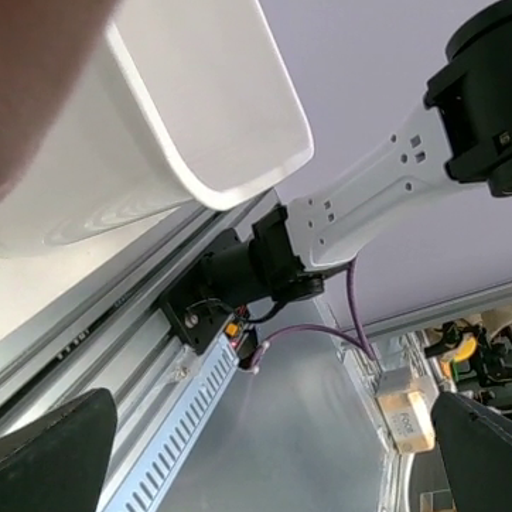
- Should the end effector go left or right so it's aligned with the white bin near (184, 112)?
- Left, as far as I can tell.
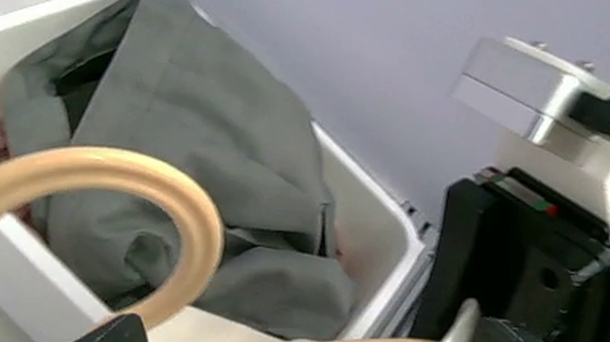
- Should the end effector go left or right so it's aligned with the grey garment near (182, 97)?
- Left, as far as I can tell.
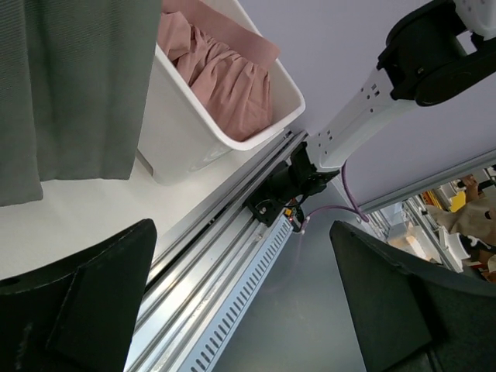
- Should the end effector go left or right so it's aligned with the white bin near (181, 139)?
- Left, as far as I can tell.
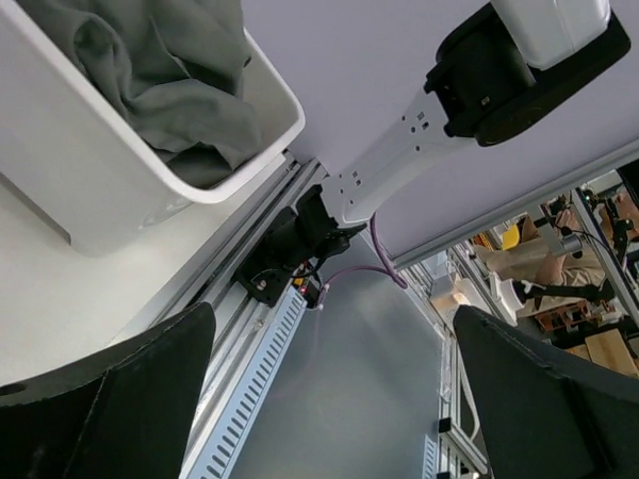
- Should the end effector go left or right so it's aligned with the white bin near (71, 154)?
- Left, as far as I can tell.
